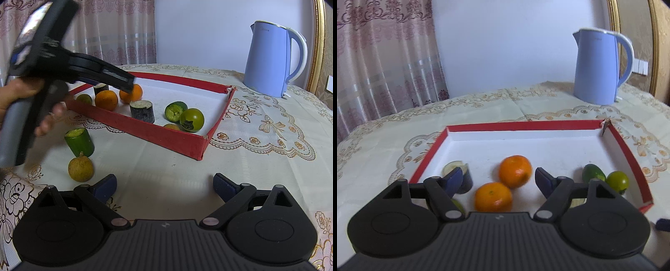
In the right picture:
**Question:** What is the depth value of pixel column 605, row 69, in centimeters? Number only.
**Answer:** 34.7

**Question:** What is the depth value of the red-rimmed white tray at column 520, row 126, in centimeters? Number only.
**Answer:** 27.6

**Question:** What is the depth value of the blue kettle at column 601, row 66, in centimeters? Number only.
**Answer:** 34.8

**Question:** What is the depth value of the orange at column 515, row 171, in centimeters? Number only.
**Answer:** 18.4

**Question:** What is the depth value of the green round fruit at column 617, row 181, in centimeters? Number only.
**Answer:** 14.5

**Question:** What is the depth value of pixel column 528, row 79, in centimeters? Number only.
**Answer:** 101.9

